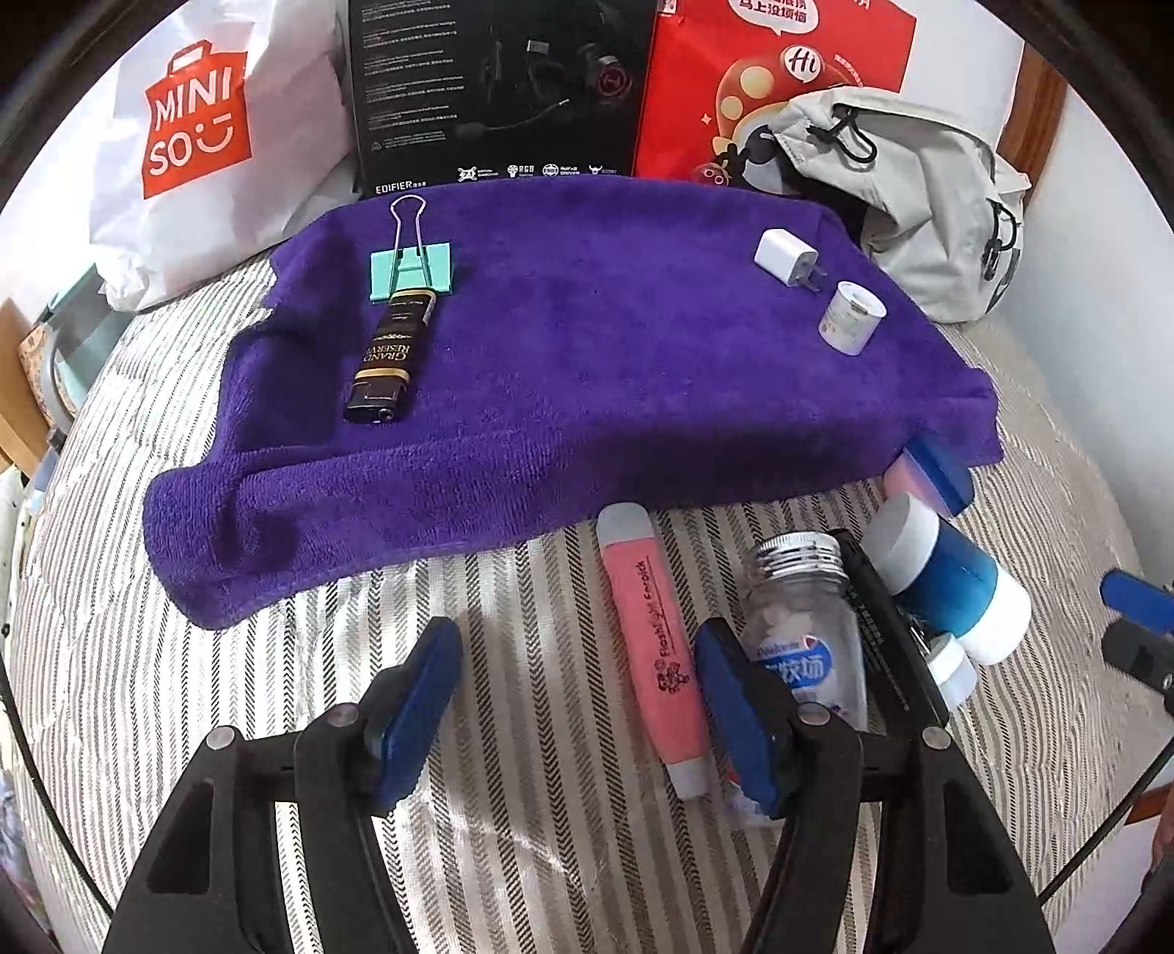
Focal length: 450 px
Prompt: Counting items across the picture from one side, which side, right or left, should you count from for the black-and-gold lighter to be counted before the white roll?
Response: left

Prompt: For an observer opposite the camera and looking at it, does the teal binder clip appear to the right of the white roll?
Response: yes

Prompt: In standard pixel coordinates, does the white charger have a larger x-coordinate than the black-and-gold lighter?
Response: yes

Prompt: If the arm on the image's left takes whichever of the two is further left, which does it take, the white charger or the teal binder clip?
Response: the teal binder clip

